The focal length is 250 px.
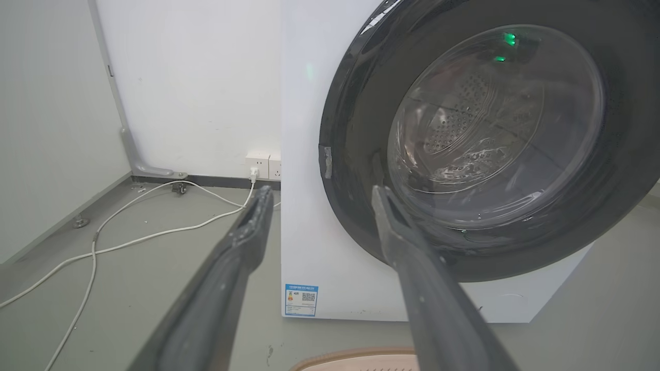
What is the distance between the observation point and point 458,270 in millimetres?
428

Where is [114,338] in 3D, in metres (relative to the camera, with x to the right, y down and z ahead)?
(-0.486, 0.366, 0.544)

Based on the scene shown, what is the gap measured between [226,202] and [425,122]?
893 mm

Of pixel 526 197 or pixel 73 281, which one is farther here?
pixel 73 281

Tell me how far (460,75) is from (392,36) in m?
0.133

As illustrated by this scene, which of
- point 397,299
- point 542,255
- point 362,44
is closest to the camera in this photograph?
point 362,44

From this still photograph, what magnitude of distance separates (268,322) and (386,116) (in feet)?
1.815

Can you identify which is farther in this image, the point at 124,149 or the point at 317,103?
the point at 124,149

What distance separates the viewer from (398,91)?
0.313 m

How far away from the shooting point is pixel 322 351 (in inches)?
21.53

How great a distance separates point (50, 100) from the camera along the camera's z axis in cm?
67.0

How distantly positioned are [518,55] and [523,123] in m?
0.117

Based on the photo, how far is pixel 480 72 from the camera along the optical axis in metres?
0.343

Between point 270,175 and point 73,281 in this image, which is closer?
point 73,281

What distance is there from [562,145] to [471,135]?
13.4 centimetres

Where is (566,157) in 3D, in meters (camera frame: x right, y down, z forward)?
(0.361, -0.030, 0.373)

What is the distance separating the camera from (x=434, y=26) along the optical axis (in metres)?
0.273

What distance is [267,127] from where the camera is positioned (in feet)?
3.240

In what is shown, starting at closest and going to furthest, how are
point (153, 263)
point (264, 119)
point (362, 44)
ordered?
point (362, 44)
point (153, 263)
point (264, 119)

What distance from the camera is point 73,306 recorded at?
599 mm

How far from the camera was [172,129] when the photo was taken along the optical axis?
987mm

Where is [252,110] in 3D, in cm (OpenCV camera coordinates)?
(-28.6, -25.3, 94.9)

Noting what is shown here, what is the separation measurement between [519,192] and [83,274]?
1080 millimetres
